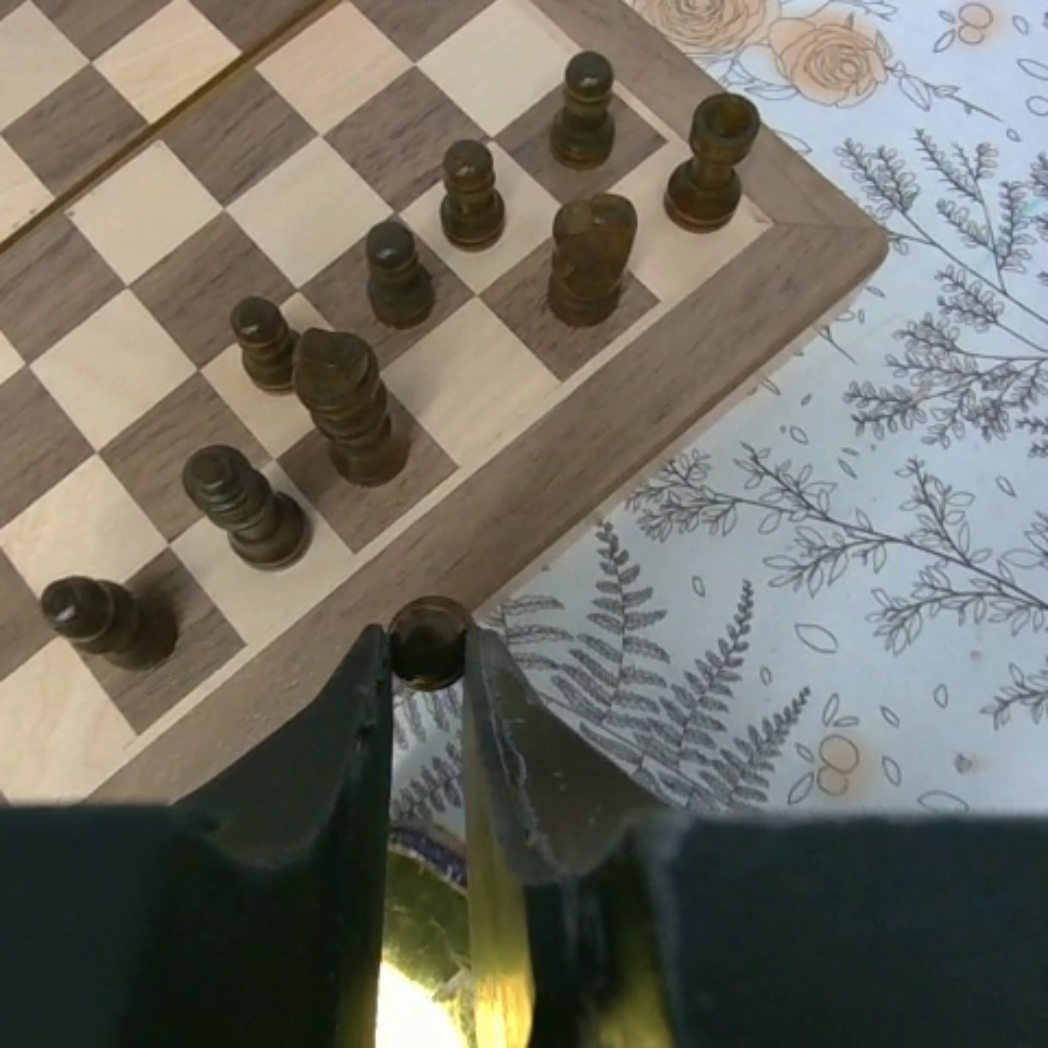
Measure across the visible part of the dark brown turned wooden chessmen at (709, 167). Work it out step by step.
True size ≈ 3.1 cm
Opposite edges: (693, 229), (730, 94)
Apparent size = √((730 − 693)² + (229 − 94)²) = 140 px
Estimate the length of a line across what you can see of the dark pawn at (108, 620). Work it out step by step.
True size ≈ 1.4 cm
Opposite edges: (92, 653), (124, 588)
Apparent size = √((124 − 92)² + (653 − 588)²) = 72 px
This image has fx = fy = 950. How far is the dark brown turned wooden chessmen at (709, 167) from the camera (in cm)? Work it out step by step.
Distance = focal length × true size ÷ apparent size = 950 × 3.1 ÷ 140 = 21.0 cm
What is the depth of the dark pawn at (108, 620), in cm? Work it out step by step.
Distance = focal length × true size ÷ apparent size = 950 × 1.4 ÷ 72 = 18.5 cm
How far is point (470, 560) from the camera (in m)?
0.21
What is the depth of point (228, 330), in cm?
22.6
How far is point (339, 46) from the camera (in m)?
0.24
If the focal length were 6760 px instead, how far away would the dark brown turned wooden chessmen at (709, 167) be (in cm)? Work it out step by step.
Distance = focal length × true size ÷ apparent size = 6760 × 3.1 ÷ 140 = 149.7 cm
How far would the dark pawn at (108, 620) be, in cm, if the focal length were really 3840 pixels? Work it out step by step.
Distance = focal length × true size ÷ apparent size = 3840 × 1.4 ÷ 72 = 74.7 cm
